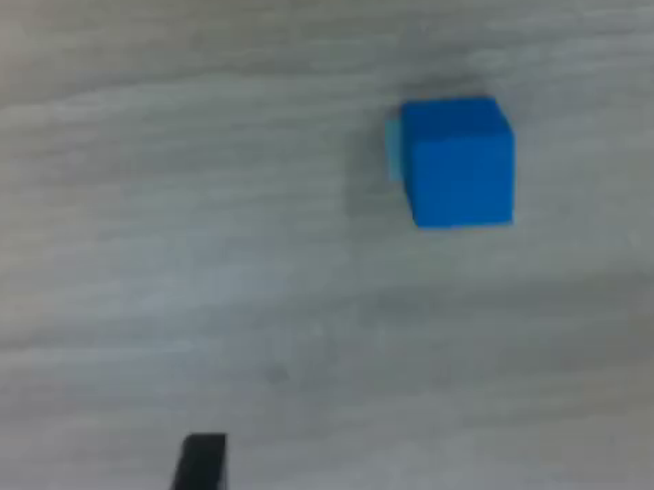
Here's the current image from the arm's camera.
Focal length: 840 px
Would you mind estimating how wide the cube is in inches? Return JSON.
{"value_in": 1.1}
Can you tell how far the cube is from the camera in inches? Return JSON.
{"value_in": 8.2}
